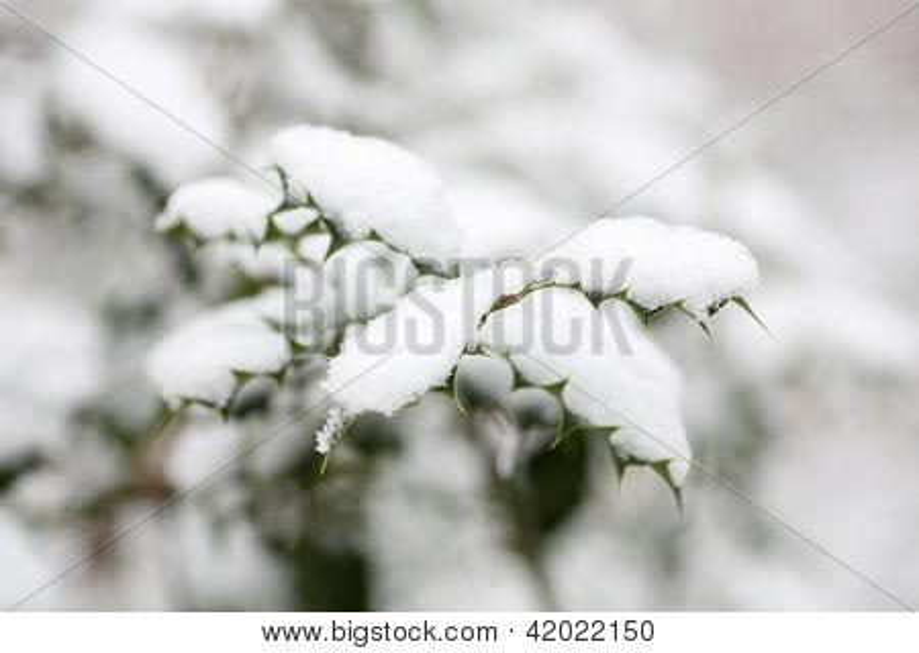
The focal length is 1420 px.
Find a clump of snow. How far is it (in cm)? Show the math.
Position in the image: (654, 264)
Endpoints: (548, 254), (758, 274)
Size in the image = sqrt((758 - 548)^2 + (274 - 254)^2) = 211 px
True size: about 5.0 cm
Distance = focal length * true size / size in the image = 1420 * 5.0 / 211 = 33.6 cm
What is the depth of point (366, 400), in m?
0.335
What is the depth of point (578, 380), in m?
0.358
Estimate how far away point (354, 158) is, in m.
0.376
